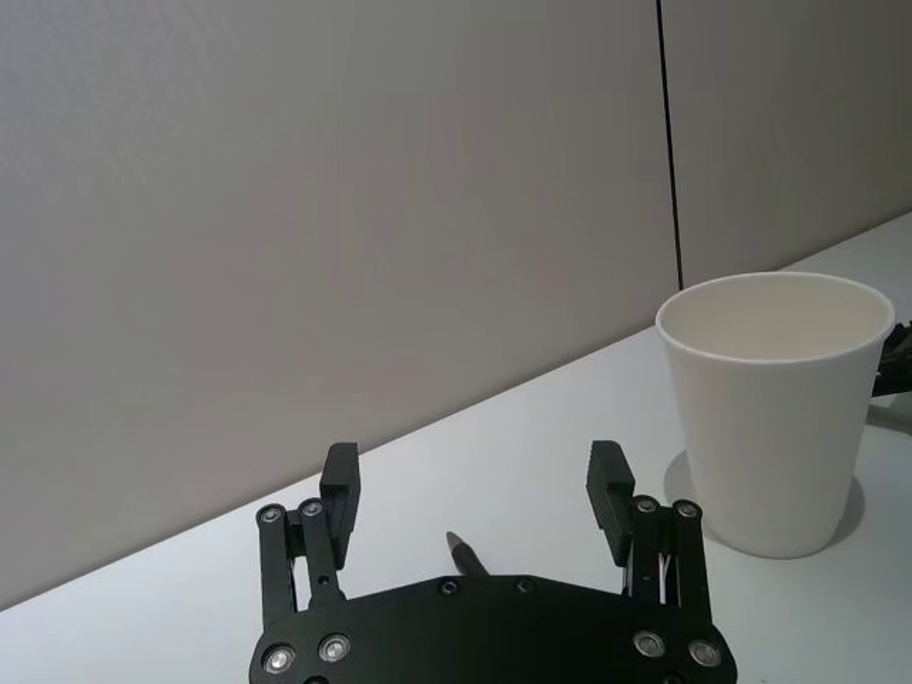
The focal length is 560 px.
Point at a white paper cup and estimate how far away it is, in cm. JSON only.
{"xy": [777, 413], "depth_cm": 21.1}
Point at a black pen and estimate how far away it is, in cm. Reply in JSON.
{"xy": [463, 550], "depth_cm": 30.3}
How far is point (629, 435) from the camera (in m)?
0.367
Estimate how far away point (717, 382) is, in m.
0.213
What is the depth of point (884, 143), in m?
0.540
